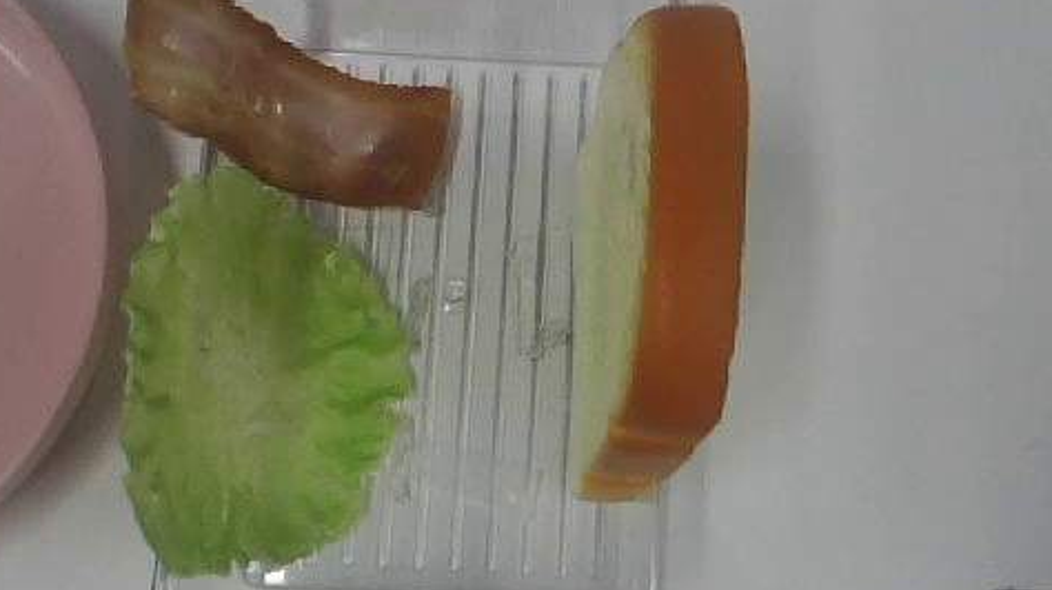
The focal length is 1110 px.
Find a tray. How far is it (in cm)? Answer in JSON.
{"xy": [476, 542], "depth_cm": 34.0}
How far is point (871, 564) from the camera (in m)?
0.34
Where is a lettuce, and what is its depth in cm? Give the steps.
Pixel: (269, 382)
Endpoints: (267, 187), (267, 560)
Size in pixels = 560 - 187 = 373 px
Real size ~ 11.0 cm
Distance from the camera = focal length * real size / size in pixels = 1110 * 11.0 / 373 = 32.7 cm
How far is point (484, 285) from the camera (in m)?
0.35
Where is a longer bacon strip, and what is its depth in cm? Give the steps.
Pixel: (318, 131)
Endpoints: (127, 20), (436, 175)
Size in pixels = sqrt((436 - 127)**2 + (175 - 20)**2) = 346 px
Real size ~ 10.0 cm
Distance from the camera = focal length * real size / size in pixels = 1110 * 10.0 / 346 = 32.1 cm
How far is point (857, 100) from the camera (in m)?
0.36
